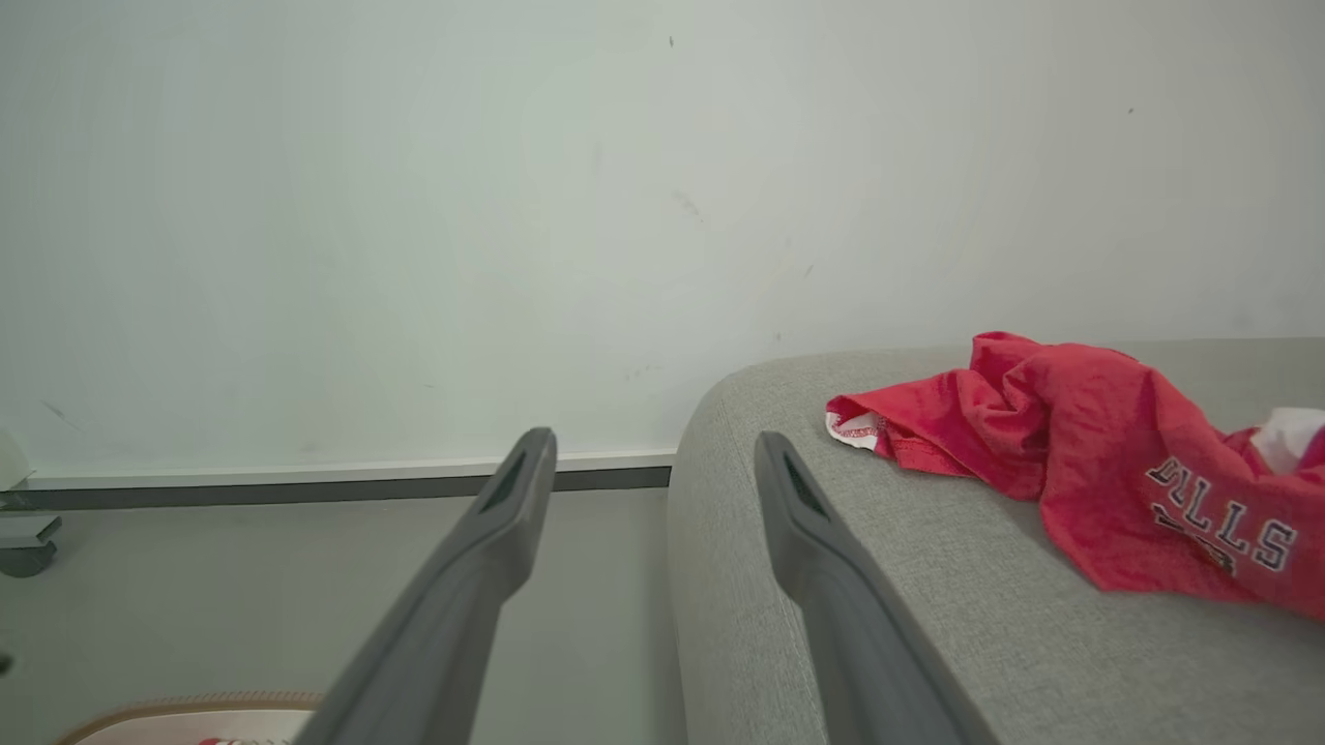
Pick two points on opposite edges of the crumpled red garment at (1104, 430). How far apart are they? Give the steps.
Actual span ~ 9.1 cm
Edge pixels: (1062, 551), (1131, 357)
Span in pixels = sqrt((1131 - 1062)**2 + (551 - 357)**2) = 206 px
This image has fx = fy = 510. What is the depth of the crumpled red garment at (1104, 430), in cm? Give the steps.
Distance from the camera = focal length * actual span / span in pixels = 510 * 9.1 / 206 = 22.5 cm
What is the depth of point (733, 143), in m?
0.56
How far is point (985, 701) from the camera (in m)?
0.19
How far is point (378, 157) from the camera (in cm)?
54.8
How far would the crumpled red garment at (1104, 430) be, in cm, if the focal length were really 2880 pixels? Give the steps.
Distance from the camera = focal length * actual span / span in pixels = 2880 * 9.1 / 206 = 127.2 cm
